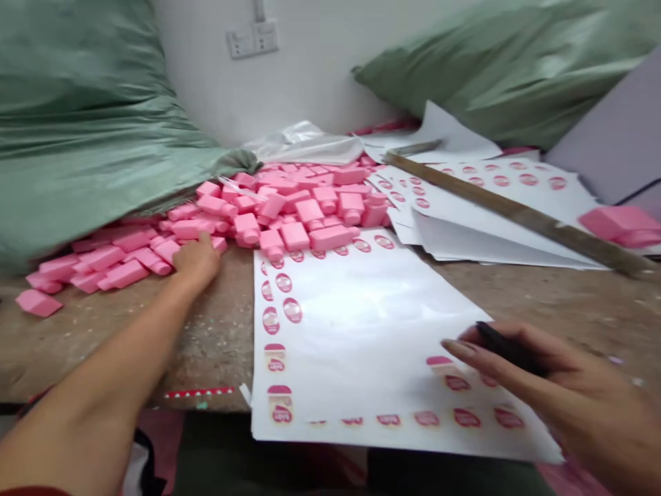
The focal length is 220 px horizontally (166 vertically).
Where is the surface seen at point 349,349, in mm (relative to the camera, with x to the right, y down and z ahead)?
(19, 160, 282)

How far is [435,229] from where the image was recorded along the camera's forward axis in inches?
18.34

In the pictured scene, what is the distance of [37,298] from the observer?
8.79 inches

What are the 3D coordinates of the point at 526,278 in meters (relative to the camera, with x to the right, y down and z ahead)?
(0.258, 0.057, 0.433)

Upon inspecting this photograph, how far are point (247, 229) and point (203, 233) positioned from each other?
0.083 meters

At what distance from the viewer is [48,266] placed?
0.796 ft

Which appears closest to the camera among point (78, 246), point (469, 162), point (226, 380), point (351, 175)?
point (226, 380)

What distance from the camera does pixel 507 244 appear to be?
45.7 cm

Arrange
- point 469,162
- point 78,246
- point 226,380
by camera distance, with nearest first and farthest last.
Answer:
point 226,380 → point 78,246 → point 469,162

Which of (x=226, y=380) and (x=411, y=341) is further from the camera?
(x=411, y=341)

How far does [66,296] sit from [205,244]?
33.0 cm

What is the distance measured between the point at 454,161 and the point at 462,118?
0.158m

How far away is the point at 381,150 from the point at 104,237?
84.0 centimetres

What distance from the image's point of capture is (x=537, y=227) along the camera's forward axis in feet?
1.638

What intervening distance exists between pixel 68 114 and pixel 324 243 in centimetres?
77.8

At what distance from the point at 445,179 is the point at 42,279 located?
2.938ft

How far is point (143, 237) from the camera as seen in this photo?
34.7cm

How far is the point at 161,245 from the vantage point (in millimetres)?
331

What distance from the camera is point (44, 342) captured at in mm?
208

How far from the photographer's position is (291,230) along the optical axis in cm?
41.2

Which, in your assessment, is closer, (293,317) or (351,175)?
(293,317)

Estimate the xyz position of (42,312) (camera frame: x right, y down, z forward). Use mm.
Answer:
(-492, 156, 226)

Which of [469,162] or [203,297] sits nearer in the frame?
[203,297]
